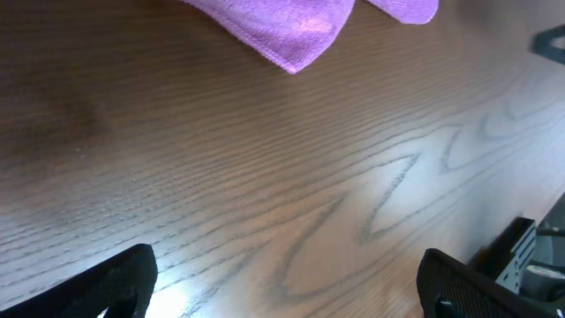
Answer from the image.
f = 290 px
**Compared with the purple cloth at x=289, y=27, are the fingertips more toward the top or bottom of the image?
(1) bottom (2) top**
(1)

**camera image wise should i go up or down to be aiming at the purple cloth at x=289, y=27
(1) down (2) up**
(2)

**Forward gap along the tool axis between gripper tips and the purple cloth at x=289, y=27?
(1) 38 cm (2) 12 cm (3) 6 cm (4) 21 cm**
(2)

